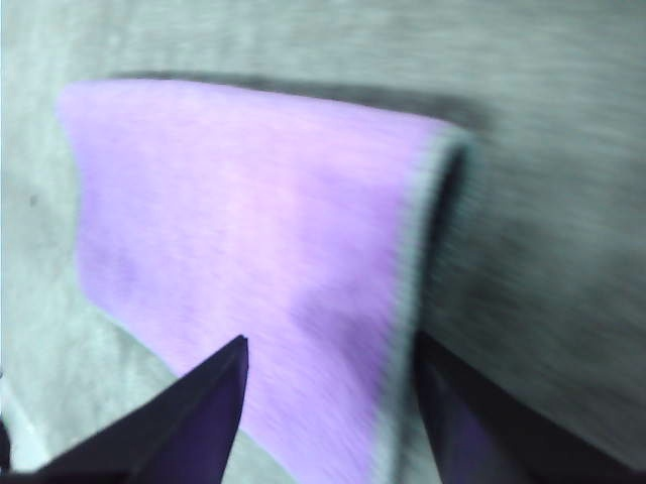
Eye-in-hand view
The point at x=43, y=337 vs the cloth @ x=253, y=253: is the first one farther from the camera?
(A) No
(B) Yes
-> B
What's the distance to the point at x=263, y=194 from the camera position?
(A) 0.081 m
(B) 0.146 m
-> B
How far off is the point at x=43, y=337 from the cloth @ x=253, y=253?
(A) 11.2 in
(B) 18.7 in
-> A
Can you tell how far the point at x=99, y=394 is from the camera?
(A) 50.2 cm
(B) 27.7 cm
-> B
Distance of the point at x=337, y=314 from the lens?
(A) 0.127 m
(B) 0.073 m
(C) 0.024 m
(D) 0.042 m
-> A
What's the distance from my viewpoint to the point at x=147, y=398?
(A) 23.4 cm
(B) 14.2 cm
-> A
